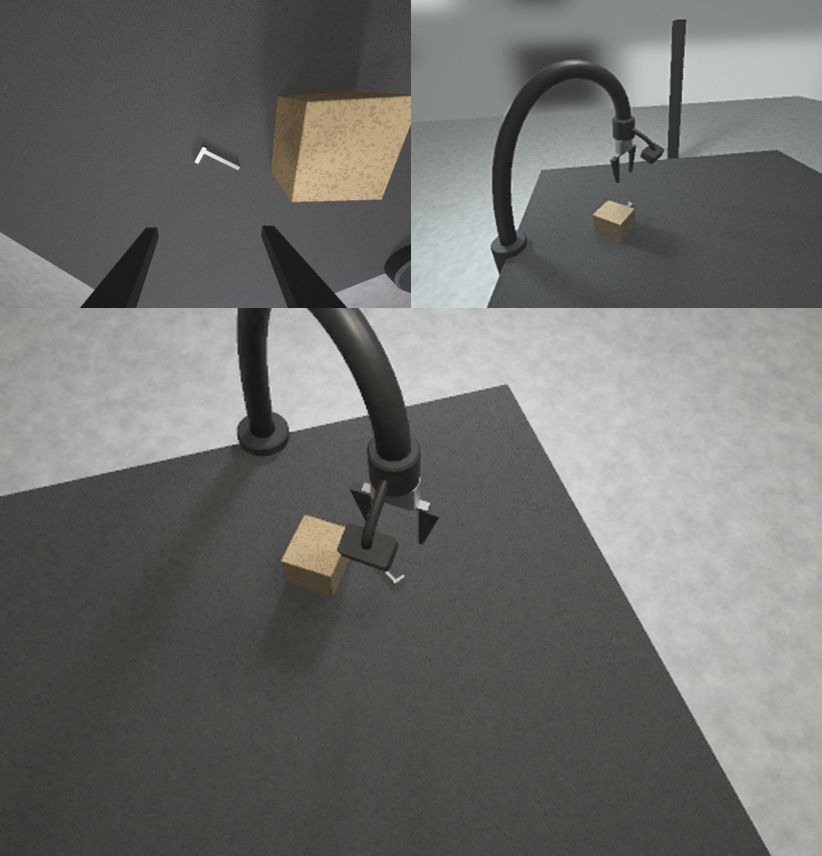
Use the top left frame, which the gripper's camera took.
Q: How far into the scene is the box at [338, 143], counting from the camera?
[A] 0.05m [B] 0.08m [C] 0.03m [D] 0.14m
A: D
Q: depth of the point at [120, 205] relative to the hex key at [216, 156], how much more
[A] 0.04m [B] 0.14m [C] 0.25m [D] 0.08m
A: A
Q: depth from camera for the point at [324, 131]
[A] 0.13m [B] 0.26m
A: A
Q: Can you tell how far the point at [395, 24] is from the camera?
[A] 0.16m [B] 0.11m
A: A
